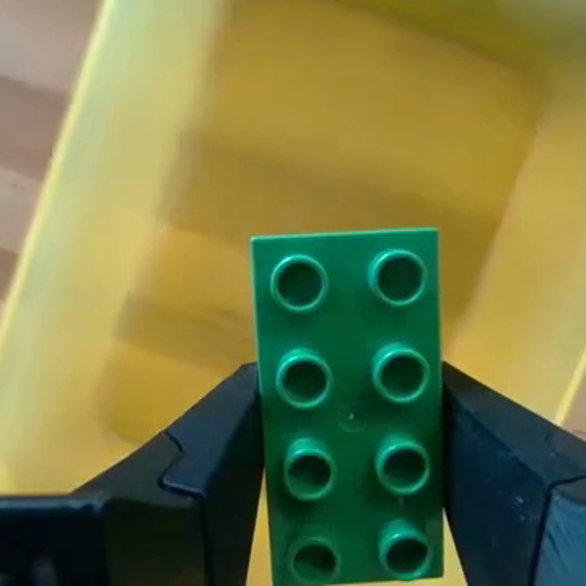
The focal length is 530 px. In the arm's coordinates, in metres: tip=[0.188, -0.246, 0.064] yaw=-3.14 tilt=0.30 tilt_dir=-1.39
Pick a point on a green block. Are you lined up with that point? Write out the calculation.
Green block: at (345, 285)
Going straight down, the gripper lands at: (348, 383)
Offset right in the picture ≈ -0.002 m
Offset up in the picture ≈ 0.021 m
Picture right, in the arm's axes = (cos(yaw), sin(yaw)) = (cos(-3.14), sin(-3.14)) = (-1.000, -0.002)
Picture up, in the arm's axes = (-sin(yaw), cos(yaw)) = (0.002, -1.000)
Move = offset right · picture right + offset up · picture up = -0.002 · (-1.000, -0.002) + 0.021 · (0.002, -1.000) = (0.002, -0.021) m
Goal = tip + move = (0.188, -0.246) + (0.002, -0.021) = (0.190, -0.267) m
Length of the move = √(0.002² + (-0.021)²) = 0.021 m
Lined up (within 0.02 m)? 0.021 ≥ 0.02, so no
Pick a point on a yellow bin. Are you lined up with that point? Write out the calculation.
Yellow bin: at (484, 119)
Going straight down, the gripper lands at: (348, 383)
Offset right in the picture ≈ 0.047 m
Offset up in the picture ≈ 0.072 m
Picture right, in the arm's axes = (cos(yaw), sin(yaw)) = (cos(-3.14), sin(-3.14)) = (-1.000, -0.002)
Picture up, in the arm's axes = (-sin(yaw), cos(yaw)) = (0.002, -1.000)
Move = offset right · picture right + offset up · picture up = 0.047 · (-1.000, -0.002) + 0.072 · (0.002, -1.000) = (-0.047, -0.072) m
Goal = tip + move = (0.188, -0.246) + (-0.047, -0.072) = (0.141, -0.318) m
Length of the move = √((-0.047)² + (-0.072)²) = 0.086 m
Lined up (within 0.02 m)? 0.086 ≥ 0.02, so no
